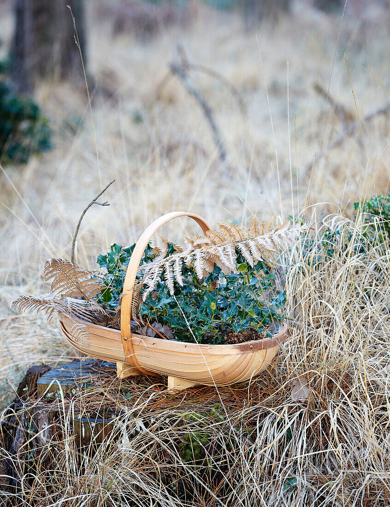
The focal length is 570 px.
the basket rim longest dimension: 47.3 cm
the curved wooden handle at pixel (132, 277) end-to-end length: 30.5 cm
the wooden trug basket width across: 32.3 cm
